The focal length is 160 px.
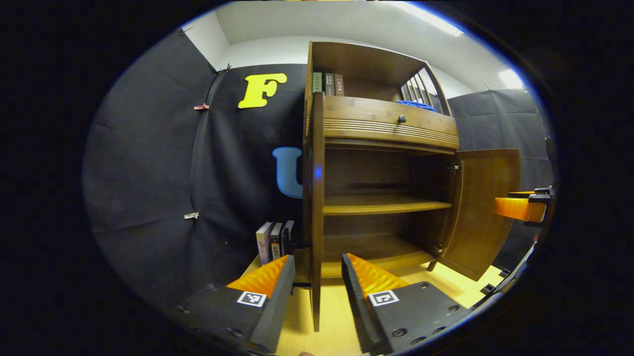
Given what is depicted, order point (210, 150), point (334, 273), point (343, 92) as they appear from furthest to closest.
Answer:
point (210, 150) → point (343, 92) → point (334, 273)

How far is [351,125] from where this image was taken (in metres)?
0.409

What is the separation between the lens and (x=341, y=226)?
803 mm

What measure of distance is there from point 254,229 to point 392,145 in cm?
85.7

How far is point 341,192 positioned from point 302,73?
2.975 ft

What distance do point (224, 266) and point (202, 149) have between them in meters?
0.886

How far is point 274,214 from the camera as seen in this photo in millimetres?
847

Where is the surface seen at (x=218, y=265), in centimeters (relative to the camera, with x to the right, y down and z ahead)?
(-67.5, 66.1, 78.4)

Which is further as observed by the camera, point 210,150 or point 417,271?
point 210,150

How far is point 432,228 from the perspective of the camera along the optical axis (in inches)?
21.35

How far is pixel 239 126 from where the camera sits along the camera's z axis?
78.0 cm

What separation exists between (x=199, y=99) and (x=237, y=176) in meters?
0.633

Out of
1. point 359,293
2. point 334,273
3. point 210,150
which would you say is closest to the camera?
point 359,293

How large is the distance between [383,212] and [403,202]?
0.524 feet

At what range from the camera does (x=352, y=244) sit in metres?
0.736

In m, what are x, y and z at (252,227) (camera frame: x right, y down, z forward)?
(-0.381, 0.309, 0.846)

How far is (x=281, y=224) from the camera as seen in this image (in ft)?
2.204

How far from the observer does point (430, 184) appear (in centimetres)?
59.0

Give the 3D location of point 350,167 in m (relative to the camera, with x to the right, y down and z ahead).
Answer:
(0.167, -0.075, 0.762)

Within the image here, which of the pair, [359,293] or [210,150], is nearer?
[359,293]

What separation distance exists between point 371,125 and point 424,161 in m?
0.430

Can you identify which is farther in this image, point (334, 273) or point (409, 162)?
point (409, 162)

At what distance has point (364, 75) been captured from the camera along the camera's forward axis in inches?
27.52
